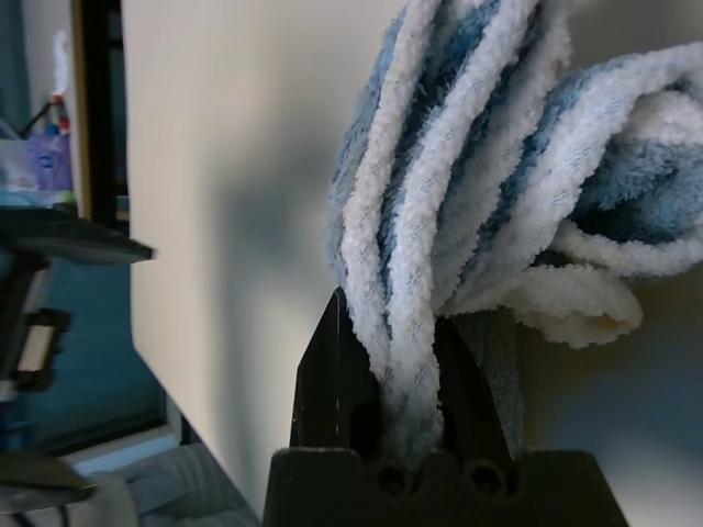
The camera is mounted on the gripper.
Operator: Need the closer of the rag located at (406, 286) and the spot at (28, 455) to the camera.
Robot: The rag located at (406, 286)
Operator: How far away does the spot at (603, 230) sit from the point where this was shot? No need to be exact.
Robot: 10 cm
Operator: Out of the spot at (604, 183) and the spot at (308, 460), which is closer in?
Robot: The spot at (308, 460)
Operator: Which is at less depth: the spot at (524, 230) or the spot at (40, 214)?
Robot: The spot at (524, 230)
Operator: Please report the distance between the lens and the spot at (527, 349). No need to be exact.
Robot: 14 cm
Operator: Work out how far the rag located at (406, 286) is from the spot at (603, 230). No need to be exact.
Robot: 6 cm
